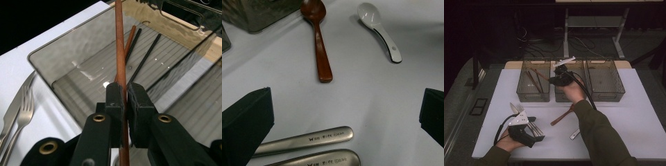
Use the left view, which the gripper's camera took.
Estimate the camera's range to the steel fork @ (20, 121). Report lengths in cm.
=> Roughly 23.3 centimetres.
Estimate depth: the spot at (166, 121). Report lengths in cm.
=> Roughly 6.5 centimetres.
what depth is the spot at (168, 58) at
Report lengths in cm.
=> Roughly 27.9 centimetres.
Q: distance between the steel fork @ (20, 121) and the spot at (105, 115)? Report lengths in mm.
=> Roughly 220 millimetres.
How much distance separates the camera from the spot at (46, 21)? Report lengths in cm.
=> Roughly 39.1 centimetres.
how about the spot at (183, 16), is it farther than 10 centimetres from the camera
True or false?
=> True.
